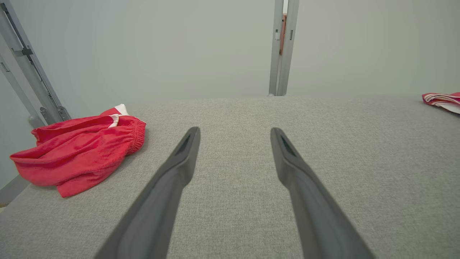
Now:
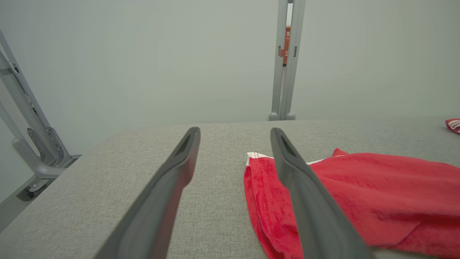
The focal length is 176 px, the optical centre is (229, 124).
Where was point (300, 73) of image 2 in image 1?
[295, 56]
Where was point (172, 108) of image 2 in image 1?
[175, 89]
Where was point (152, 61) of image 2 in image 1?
[157, 44]
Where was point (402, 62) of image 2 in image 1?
[392, 46]
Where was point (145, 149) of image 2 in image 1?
[154, 115]
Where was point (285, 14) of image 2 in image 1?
out of view
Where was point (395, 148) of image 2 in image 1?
[370, 114]
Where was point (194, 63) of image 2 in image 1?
[196, 46]
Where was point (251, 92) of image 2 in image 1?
[249, 75]
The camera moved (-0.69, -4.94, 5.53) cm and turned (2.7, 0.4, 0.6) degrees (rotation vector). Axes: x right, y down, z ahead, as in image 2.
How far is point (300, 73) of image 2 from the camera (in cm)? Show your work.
Match in image 1: (295, 56)
Lens distortion: small
Without the rotation = (295, 56) rotated by (-2.7, -0.4, -0.6) degrees = (292, 65)
Parallax in x = 292 - 300 = -8 px, too small to triangulate
Depth by eye ~ 65.6 cm
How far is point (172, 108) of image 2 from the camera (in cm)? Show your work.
Match in image 1: (175, 89)
Lens distortion: small
Without the rotation = (175, 89) rotated by (-2.7, -0.4, -0.6) degrees = (174, 98)
Parallax in y = 98 - 108 = -10 px
Pixels from centre = 98 - 124 = -26 px
Depth = (focal length * move down - pixels from centre * move ahead) / parallax = (176 * (-4.94) - (-26) * 5.53) / (-10) = (-869.44 - (-143.78)) / (-10) = -725.66 / (-10) = 72.6 cm
